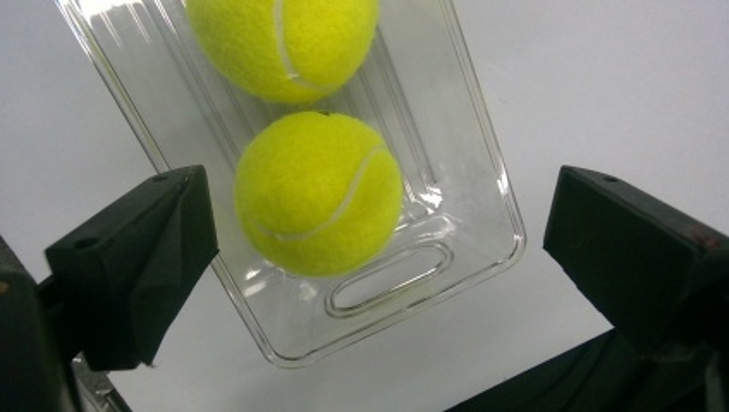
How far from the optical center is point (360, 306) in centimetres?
21.0

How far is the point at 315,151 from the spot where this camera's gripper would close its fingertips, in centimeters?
3.5

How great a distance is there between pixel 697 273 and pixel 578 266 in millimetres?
27

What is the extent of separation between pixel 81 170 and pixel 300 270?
0.117 metres

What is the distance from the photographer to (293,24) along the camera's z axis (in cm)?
11.2

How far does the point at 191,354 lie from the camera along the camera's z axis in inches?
7.84

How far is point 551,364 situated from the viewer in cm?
27.5

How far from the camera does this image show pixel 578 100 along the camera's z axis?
203 mm

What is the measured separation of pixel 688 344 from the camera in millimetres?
68

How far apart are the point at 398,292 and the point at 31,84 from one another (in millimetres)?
199

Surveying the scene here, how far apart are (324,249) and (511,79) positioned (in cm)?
13.6

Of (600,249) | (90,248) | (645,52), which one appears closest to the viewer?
(90,248)

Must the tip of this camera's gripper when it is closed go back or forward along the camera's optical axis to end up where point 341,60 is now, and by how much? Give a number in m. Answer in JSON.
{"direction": "forward", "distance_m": 0.019}

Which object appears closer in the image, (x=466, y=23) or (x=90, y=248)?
(x=90, y=248)

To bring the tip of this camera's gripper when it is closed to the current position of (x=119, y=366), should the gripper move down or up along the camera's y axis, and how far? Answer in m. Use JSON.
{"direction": "down", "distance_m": 0.032}

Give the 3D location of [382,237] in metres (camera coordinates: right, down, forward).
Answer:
(0.007, 0.012, 0.143)

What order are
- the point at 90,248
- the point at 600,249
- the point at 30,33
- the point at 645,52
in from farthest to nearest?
the point at 645,52 > the point at 30,33 > the point at 600,249 > the point at 90,248

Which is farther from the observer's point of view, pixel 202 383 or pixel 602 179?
pixel 202 383

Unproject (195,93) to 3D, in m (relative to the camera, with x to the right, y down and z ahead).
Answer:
(-0.078, -0.052, 0.170)

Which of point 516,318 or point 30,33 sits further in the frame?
point 516,318

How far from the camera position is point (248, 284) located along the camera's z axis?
0.642 feet

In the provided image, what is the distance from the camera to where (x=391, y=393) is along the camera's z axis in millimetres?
228

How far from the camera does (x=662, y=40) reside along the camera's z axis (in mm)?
203

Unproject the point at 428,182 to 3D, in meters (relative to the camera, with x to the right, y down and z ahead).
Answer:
(0.034, -0.013, 0.199)

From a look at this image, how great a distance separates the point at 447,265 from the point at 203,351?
14.2 centimetres

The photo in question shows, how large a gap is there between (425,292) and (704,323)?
0.505 ft

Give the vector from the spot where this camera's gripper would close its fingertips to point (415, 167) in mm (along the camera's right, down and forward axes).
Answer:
(22, -16, 89)
